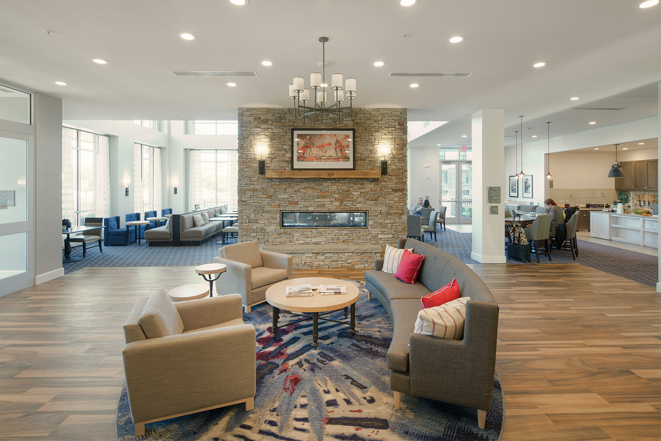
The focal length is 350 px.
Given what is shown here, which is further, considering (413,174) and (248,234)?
(413,174)

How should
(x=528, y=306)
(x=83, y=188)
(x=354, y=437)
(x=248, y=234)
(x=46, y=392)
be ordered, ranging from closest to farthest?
(x=354, y=437), (x=46, y=392), (x=528, y=306), (x=248, y=234), (x=83, y=188)

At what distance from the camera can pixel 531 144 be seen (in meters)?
12.3

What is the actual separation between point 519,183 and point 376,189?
8805mm

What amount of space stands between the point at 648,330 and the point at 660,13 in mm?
3120

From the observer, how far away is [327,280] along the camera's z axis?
422 cm

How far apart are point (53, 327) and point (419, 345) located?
155 inches

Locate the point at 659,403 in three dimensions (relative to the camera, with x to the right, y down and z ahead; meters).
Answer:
(2.31, 1.28, 2.47)

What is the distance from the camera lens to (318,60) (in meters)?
4.25

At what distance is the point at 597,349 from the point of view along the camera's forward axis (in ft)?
10.9

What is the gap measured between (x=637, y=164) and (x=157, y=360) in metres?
13.7

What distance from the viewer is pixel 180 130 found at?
1429 centimetres

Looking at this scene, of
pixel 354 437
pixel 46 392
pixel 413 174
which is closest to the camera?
pixel 354 437

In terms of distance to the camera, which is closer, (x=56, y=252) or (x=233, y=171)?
(x=56, y=252)

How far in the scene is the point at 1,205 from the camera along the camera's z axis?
5031mm

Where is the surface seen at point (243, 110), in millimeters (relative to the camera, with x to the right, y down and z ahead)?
(-1679, -2102, 6758)

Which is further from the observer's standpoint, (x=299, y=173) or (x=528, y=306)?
(x=299, y=173)

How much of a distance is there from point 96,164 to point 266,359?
9915mm

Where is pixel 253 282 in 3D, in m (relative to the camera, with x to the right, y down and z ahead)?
(-0.97, 0.78, 4.41)

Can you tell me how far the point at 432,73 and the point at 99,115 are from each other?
689 cm

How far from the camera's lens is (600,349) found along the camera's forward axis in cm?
332

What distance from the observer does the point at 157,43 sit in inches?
149

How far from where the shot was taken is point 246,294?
4316 millimetres
